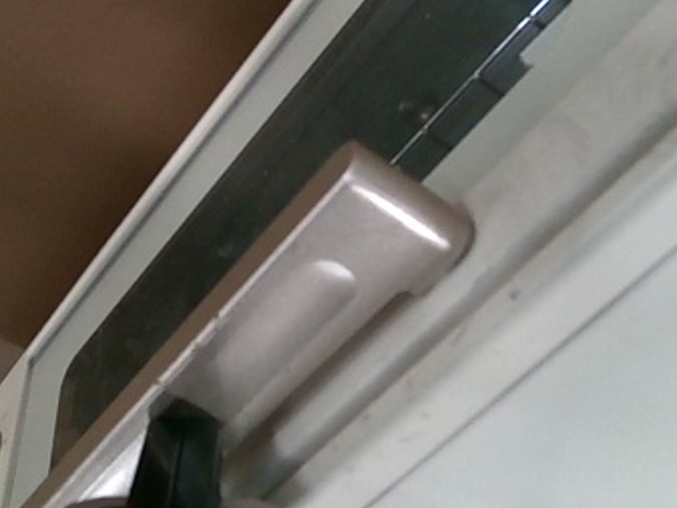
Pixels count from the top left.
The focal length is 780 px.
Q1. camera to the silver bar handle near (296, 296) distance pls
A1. about 5.5 in

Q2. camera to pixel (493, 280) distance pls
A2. about 5.3 in

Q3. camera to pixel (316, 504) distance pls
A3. about 5.9 in

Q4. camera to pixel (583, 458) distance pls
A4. about 6.1 in

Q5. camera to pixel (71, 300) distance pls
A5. about 12.9 in

